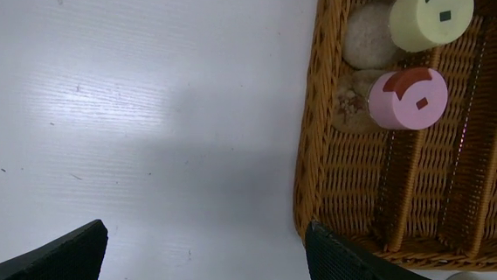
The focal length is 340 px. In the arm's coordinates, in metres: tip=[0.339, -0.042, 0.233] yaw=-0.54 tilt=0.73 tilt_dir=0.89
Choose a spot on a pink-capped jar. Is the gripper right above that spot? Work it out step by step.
Pink-capped jar: pixel (376, 100)
Going straight down, the gripper lands at: (186, 168)
Gap right in the image ≈ 0.149 m
Gap up in the image ≈ 0.065 m
Image right, in the arm's axes = (cos(yaw), sin(yaw)) = (cos(-0.54), sin(-0.54)) = (0.858, -0.514)
Image up, in the arm's axes = (-sin(yaw), cos(yaw)) = (0.514, 0.858)
Move = gap right × image right + gap up × image up = 0.149 × (0.858, -0.514) + 0.065 × (0.514, 0.858) = (0.161, -0.021) m
New position = tip + move = (0.339, -0.042) + (0.161, -0.021) = (0.500, -0.063) m
Length of the move = √(0.161² + (-0.021)²) = 0.162 m
Lined up (within 0.02 m)? 0.162 ≥ 0.02, so no
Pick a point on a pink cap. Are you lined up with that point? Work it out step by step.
Pink cap: pixel (408, 99)
Going straight down, the gripper lands at: (186, 168)
Gap right in the image ≈ 0.163 m
Gap up in the image ≈ 0.065 m
Image right, in the arm's axes = (cos(yaw), sin(yaw)) = (cos(-0.54), sin(-0.54)) = (0.858, -0.514)
Image up, in the arm's axes = (-sin(yaw), cos(yaw)) = (0.514, 0.858)
Move = gap right × image right + gap up × image up = 0.163 × (0.858, -0.514) + 0.065 × (0.514, 0.858) = (0.173, -0.028) m
New position = tip + move = (0.339, -0.042) + (0.173, -0.028) = (0.512, -0.070) m
Length of the move = √(0.173² + (-0.028)²) = 0.175 m
Lined up (within 0.02 m)? 0.175 ≥ 0.02, so no
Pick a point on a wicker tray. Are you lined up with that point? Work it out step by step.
Wicker tray: pixel (422, 208)
Going straight down, the gripper lands at: (186, 168)
Gap right in the image ≈ 0.274 m
Gap up in the image ≈ -0.048 m
Image right, in the arm's axes = (cos(yaw), sin(yaw)) = (cos(-0.54), sin(-0.54)) = (0.858, -0.514)
Image up, in the arm's axes = (-sin(yaw), cos(yaw)) = (0.514, 0.858)
Move = gap right × image right + gap up × image up = 0.274 × (0.858, -0.514) + (-0.048) × (0.514, 0.858) = (0.210, -0.182) m
New position = tip + move = (0.339, -0.042) + (0.210, -0.182) = (0.549, -0.224) m
Length of the move = √(0.210² + (-0.182)²) = 0.278 m
Lined up (within 0.02 m)? 0.278 ≥ 0.02, so no
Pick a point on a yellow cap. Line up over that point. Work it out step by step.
Yellow cap: pixel (431, 14)
Going straight down, the gripper lands at: (186, 168)
Gap right in the image ≈ 0.174 m
Gap up in the image ≈ 0.124 m
Image right, in the arm's axes = (cos(yaw), sin(yaw)) = (cos(-0.54), sin(-0.54)) = (0.858, -0.514)
Image up, in the arm's axes = (-sin(yaw), cos(yaw)) = (0.514, 0.858)
Move = gap right × image right + gap up × image up = 0.174 × (0.858, -0.514) + 0.124 × (0.514, 0.858) = (0.213, 0.017) m
New position = tip + move = (0.339, -0.042) + (0.213, 0.017) = (0.552, -0.025) m
Length of the move = √(0.213² + 0.017²) = 0.214 m
Lined up to begin with (within 0.02 m)? 0.214 ≥ 0.02, so no
